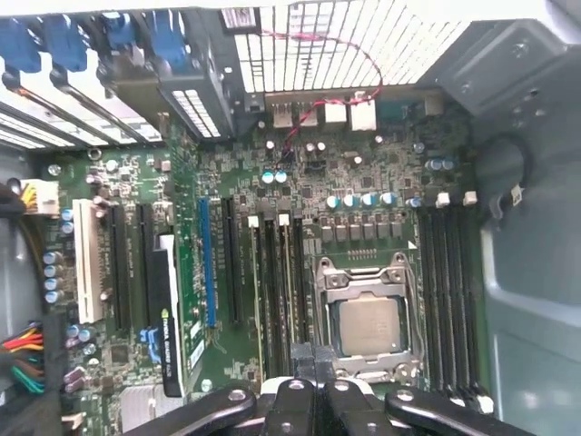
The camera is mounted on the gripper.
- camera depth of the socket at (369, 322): 260 mm
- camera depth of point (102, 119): 206 mm
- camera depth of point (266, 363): 261 mm
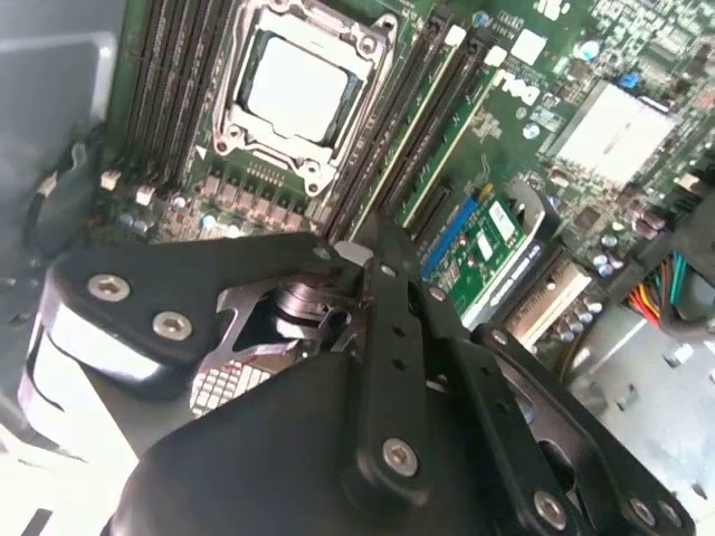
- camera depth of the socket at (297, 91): 225 mm
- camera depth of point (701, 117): 230 mm
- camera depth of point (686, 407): 222 mm
